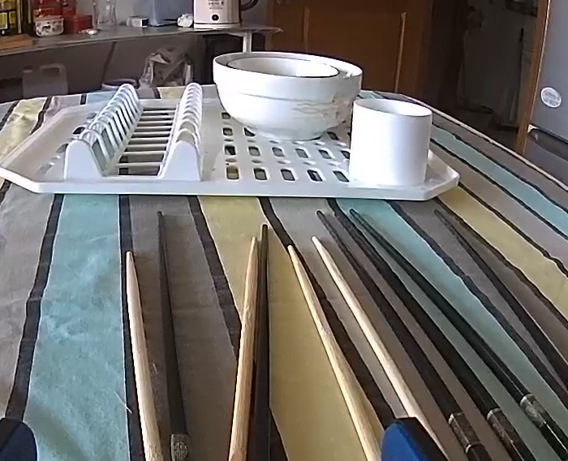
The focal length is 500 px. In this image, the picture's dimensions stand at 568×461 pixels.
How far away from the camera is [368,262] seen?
313mm

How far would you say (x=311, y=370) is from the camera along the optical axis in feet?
0.726

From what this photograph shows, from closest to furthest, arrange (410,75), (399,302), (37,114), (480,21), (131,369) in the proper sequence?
(131,369) → (399,302) → (37,114) → (410,75) → (480,21)

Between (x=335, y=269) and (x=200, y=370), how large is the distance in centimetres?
11.3

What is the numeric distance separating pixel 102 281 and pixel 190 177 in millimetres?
137

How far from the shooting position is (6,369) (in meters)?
0.195

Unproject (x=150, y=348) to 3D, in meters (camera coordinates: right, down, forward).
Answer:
(-0.062, 0.055, 0.223)

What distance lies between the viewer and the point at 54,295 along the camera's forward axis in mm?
248

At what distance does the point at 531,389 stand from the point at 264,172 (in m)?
0.278

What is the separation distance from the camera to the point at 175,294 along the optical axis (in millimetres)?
262

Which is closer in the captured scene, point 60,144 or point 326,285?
point 326,285

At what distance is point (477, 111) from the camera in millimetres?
3657

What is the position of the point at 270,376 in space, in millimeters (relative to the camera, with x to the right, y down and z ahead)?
(-5, 64, 215)

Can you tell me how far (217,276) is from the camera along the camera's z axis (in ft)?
0.927

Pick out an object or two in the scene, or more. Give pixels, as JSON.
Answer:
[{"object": "drying rack", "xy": [225, 174]}]

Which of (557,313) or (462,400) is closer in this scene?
(462,400)

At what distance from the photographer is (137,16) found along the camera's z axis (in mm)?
1644

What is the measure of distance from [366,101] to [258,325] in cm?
26.0
